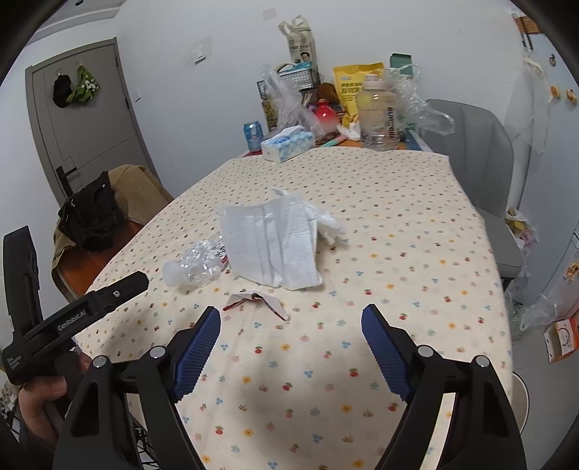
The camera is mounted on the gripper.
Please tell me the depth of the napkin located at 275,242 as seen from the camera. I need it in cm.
22.2 centimetres

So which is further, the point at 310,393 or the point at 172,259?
the point at 172,259

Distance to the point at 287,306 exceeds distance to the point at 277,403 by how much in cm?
7.7 centimetres

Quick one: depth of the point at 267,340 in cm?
19.9 centimetres

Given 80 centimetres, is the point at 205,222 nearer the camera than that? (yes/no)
yes

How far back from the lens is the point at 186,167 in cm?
145.8 centimetres

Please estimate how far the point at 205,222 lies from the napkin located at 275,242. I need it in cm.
23.5 centimetres

